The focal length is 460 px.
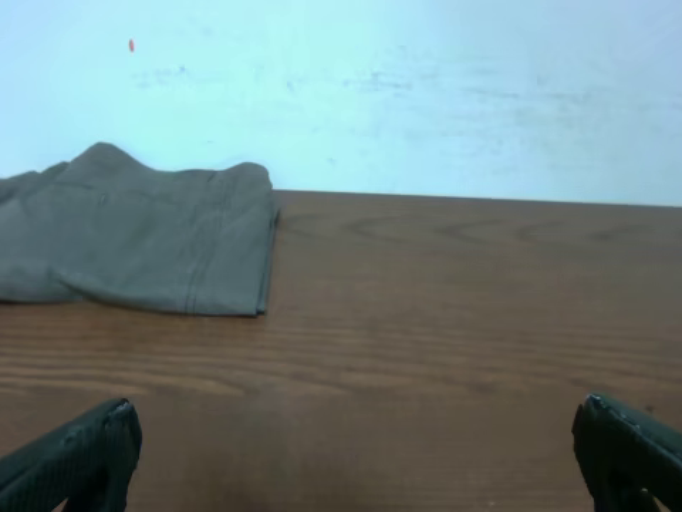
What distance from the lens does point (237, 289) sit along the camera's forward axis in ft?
1.25

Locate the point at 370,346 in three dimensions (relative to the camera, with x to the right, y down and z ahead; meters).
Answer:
(0.023, 0.070, 0.359)

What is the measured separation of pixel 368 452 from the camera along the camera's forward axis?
0.28 meters

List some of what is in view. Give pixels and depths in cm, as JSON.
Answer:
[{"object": "pale wall", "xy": [471, 86], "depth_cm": 54.3}]

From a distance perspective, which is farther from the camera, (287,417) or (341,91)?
(341,91)

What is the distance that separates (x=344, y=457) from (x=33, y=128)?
52.5cm

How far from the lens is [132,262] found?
1.319ft

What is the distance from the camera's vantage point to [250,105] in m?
0.54

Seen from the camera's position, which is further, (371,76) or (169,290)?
(371,76)

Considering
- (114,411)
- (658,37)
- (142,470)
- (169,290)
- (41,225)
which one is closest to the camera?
(114,411)

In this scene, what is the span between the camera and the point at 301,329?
37.2cm

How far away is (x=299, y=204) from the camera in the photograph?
566mm

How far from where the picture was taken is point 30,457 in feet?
0.22

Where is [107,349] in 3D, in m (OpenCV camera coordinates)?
(-0.170, 0.068, 0.341)

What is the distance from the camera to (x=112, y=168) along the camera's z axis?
0.51 m

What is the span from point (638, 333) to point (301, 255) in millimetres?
316

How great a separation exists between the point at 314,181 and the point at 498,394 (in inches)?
14.33

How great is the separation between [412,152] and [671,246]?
13.10 inches
